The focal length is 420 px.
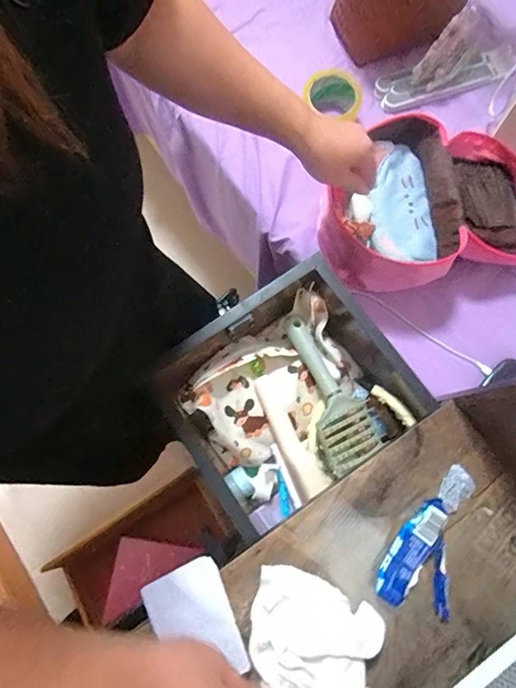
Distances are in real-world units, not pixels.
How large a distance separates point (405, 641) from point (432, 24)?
0.905 meters

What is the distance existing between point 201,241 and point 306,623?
3.662 ft

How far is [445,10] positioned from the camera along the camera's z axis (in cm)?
70.3

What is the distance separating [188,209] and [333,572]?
1118 millimetres

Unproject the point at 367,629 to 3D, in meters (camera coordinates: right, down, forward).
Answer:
(0.095, 0.248, 0.367)

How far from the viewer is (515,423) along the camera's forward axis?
0.355 m

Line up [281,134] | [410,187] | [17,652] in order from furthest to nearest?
[410,187] > [281,134] > [17,652]

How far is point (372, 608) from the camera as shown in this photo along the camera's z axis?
14.95 inches

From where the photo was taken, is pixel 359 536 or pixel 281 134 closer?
pixel 359 536

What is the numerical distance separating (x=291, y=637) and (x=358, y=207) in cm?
56.1

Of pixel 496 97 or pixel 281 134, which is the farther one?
pixel 496 97

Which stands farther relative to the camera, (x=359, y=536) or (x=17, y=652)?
(x=359, y=536)

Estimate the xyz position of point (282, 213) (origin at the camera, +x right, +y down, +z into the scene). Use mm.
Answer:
(42, -223, 722)

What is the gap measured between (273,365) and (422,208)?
13.73 inches

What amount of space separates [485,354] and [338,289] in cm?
31.1

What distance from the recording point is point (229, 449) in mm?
515

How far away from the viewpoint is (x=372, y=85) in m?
0.789

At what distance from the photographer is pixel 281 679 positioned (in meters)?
0.359

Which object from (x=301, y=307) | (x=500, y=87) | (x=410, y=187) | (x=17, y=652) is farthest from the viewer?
(x=500, y=87)

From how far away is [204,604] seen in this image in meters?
0.381

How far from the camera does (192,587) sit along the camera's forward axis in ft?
1.271

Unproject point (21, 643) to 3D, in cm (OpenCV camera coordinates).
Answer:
(-15.3, 19.4, 27.3)

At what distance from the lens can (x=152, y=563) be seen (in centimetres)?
98.7
